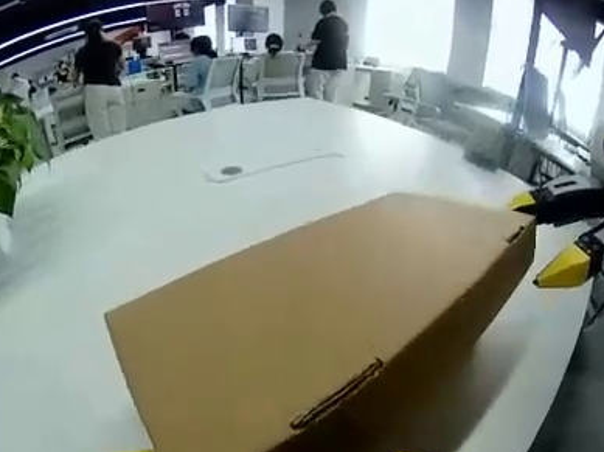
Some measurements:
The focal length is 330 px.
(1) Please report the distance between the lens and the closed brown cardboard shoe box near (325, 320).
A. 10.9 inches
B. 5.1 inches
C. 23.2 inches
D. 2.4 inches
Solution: B
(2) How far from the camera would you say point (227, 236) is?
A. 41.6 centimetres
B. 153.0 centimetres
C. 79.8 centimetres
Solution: A
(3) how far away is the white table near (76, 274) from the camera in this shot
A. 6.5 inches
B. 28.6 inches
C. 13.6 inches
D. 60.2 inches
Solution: C
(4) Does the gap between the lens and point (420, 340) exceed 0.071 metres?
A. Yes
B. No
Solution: A
